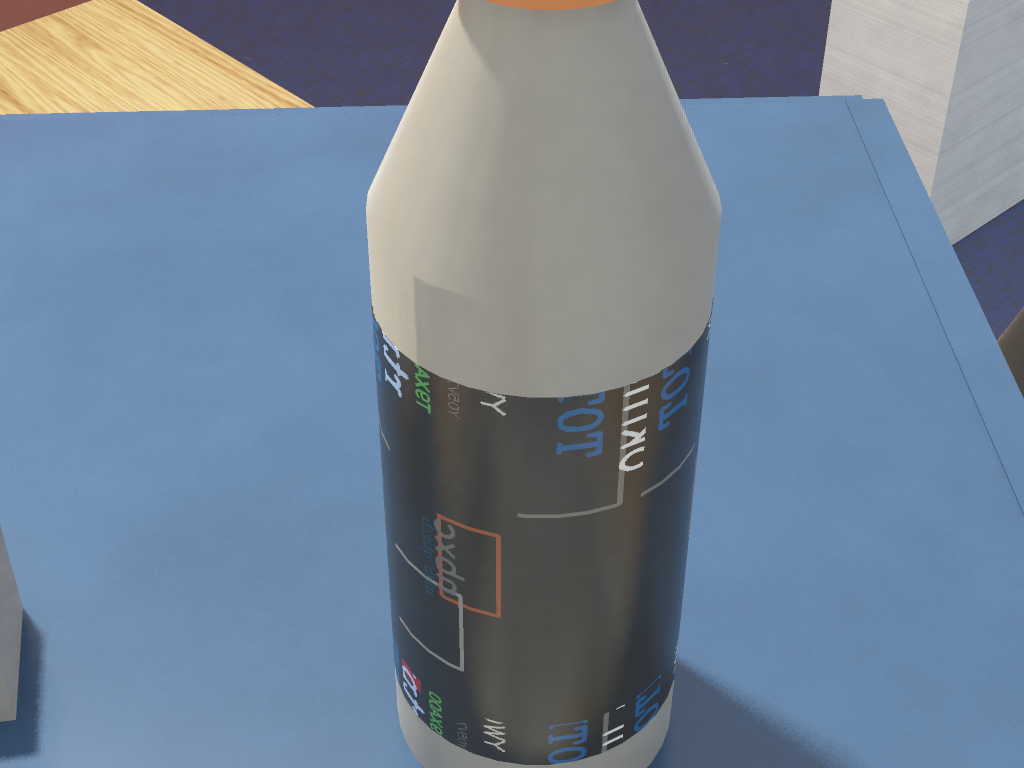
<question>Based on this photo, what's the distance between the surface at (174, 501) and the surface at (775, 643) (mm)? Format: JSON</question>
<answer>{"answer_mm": 144}</answer>
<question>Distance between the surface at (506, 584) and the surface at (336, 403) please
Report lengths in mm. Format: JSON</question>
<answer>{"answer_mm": 146}</answer>
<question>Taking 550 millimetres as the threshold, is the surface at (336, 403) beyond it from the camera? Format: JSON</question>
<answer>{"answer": false}</answer>
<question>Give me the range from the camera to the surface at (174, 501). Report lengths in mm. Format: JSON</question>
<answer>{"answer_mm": 380}</answer>
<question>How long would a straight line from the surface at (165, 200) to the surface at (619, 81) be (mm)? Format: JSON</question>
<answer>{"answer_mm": 279}</answer>
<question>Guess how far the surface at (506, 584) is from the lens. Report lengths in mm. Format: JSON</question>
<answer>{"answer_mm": 273}</answer>
